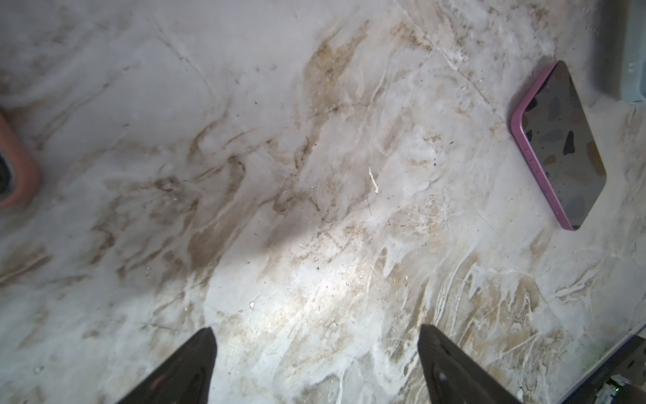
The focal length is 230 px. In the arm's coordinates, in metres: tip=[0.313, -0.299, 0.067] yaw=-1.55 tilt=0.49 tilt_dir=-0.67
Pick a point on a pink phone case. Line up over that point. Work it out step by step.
Pink phone case: at (516, 118)
Where the gripper would land: (287, 288)
Error right in the picture ≈ 0.188 m
Error up in the picture ≈ 0.114 m
Picture right, in the arm's axes = (cos(yaw), sin(yaw)) = (cos(-1.55), sin(-1.55)) = (0.021, -1.000)
Picture up, in the arm's axes = (-sin(yaw), cos(yaw)) = (1.000, 0.021)
Move = error right × picture right + error up × picture up = 0.188 × (0.021, -1.000) + 0.114 × (1.000, 0.021) = (0.118, -0.186) m
Target = tip + move = (0.313, -0.299) + (0.118, -0.186) = (0.431, -0.485) m
Distance to move = √(0.118² + (-0.186)²) = 0.220 m
Lined up to begin with (within 0.02 m)? 0.220 ≥ 0.02, so no
